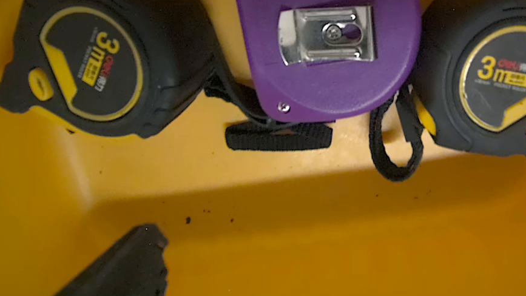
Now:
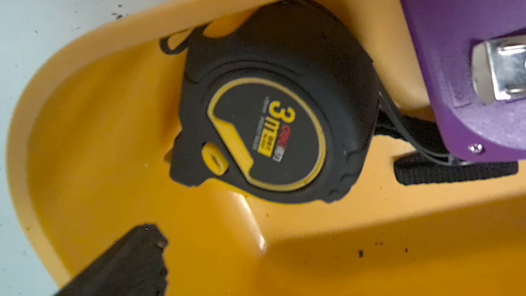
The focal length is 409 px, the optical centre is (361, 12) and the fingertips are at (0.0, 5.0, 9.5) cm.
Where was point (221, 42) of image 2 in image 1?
out of view
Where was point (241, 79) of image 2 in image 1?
[74, 7]
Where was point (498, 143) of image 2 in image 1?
[299, 103]
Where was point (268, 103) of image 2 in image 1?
[96, 33]
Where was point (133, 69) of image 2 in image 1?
out of view
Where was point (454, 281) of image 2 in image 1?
[269, 250]
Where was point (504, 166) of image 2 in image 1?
[318, 137]
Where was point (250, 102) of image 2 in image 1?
[81, 31]
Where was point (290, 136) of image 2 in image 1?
[113, 66]
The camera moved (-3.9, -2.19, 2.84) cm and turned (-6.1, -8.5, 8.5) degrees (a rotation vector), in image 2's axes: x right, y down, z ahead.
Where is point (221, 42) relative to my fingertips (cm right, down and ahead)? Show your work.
Same point in image 1: out of view, so can't triangulate
Depth ~ 11.9 cm
Right of the camera = (x - centre x) * depth / focal length = (221 - 361) * 11.9 / 409 = -4.1 cm
Down from the camera = (y - centre y) * depth / focal length = (42 - 12) * 11.9 / 409 = 0.9 cm
From the fingertips = (right, down, depth) - fingertips = (-4.1, 0.9, 11.9) - (0.0, 5.0, 9.5) = (-4.1, -4.1, 2.4) cm
Between the fingers? no
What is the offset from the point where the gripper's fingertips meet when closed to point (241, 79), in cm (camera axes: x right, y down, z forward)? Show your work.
Same point in image 1: (74, 7)
Lens distortion: small
Without the rotation = (74, 7) rotated by (6.1, 8.5, -8.5) degrees = (155, 0)
Shift in x = 155 - 241 = -86 px
Pixels from centre = 155 - 361 = -206 px
Depth = (focal length * move right - pixels from centre * move ahead) / shift = (409 * (-3.9) - (-206) * 2.84) / (-86) = (-1595.1 - (-585.04)) / (-86) = -1010.06 / (-86) = 11.7 cm
Right of the camera = (x - centre x) * depth / focal length = (241 - 361) * 11.7 / 409 = -3.4 cm
Down from the camera = (y - centre y) * depth / focal length = (79 - 12) * 11.7 / 409 = 1.9 cm
From the fingertips = (right, down, depth) - fingertips = (-3.4, 1.9, 11.7) - (0.0, 5.0, 9.5) = (-3.4, -3.1, 2.2) cm
Between the fingers? no
